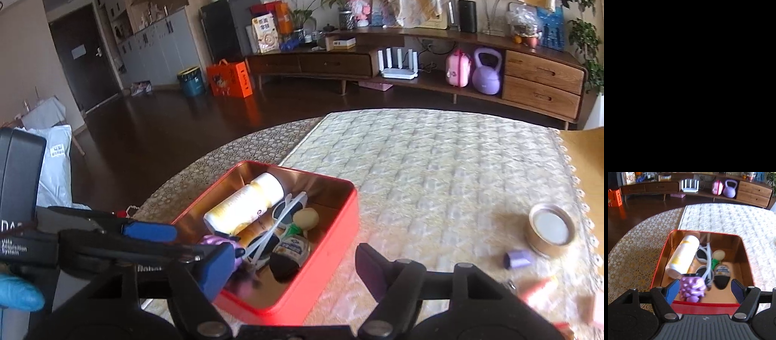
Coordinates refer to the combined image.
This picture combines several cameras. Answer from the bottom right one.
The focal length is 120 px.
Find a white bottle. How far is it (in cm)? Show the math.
Pixel: (683, 258)
Edges: (674, 251), (692, 261)
Apparent size = √((692 - 674)² + (261 - 251)²) = 21 px
True size ≈ 4.4 cm
Depth = focal length · true size / apparent size = 120 · 4.4 / 21 = 25.1 cm
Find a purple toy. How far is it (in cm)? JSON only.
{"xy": [692, 287], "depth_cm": 19.4}
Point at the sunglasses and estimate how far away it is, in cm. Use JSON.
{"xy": [707, 261], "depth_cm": 26.9}
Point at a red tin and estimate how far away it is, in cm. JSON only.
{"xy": [703, 305], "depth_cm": 17.0}
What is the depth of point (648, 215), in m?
1.377
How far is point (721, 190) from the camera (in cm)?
150.3
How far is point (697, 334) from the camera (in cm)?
4.7
